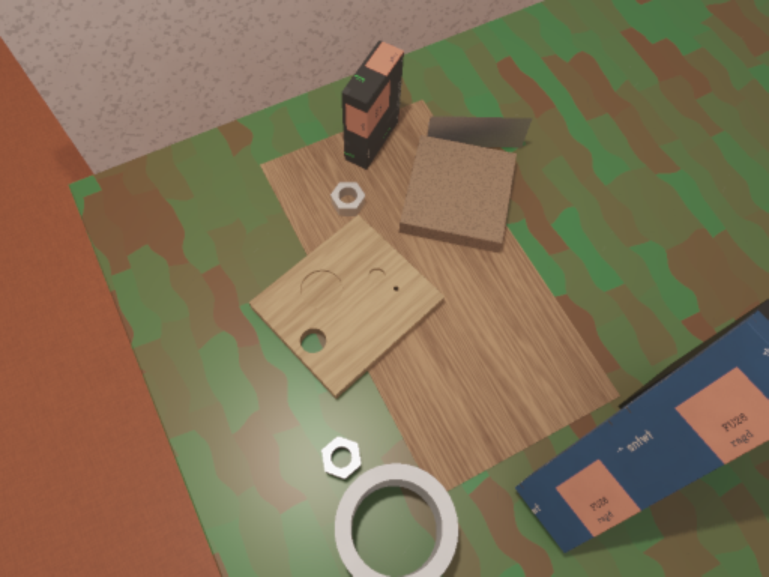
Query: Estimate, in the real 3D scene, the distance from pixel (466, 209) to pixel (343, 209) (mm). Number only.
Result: 131
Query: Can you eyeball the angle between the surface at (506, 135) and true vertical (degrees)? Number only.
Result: 0
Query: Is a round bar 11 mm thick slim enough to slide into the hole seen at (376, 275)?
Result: Yes.
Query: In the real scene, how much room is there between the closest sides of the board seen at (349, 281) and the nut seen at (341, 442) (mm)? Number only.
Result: 39
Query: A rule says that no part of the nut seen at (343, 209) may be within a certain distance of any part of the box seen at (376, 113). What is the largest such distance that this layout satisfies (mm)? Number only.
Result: 29
